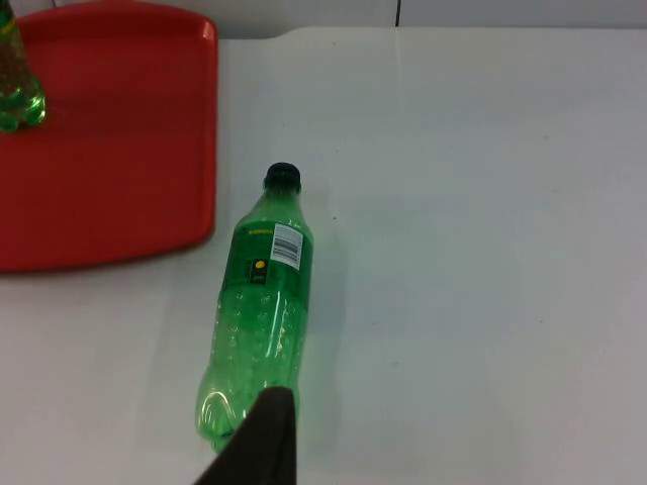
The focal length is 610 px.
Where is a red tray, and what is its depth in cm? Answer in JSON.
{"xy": [111, 182], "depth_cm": 55.3}
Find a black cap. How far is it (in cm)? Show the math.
Position in the image: (284, 176)
Edges: (267, 174), (300, 178)
Size in the image = √((300 - 267)² + (178 - 174)²) = 33 px
Real size ≈ 2.8 cm
Depth = focal length × real size / size in the image = 610 × 2.8 / 33 = 51.8 cm
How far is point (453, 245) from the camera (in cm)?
51.2
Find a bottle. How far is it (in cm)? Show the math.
Position in the image: (261, 317)
Edges: (218, 300), (306, 319)
Size in the image = √((306 - 218)² + (319 - 300)²) = 90 px
Real size ≈ 6.1 cm
Depth = focal length × real size / size in the image = 610 × 6.1 / 90 = 41.3 cm
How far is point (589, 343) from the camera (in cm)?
45.3
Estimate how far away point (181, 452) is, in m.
0.40
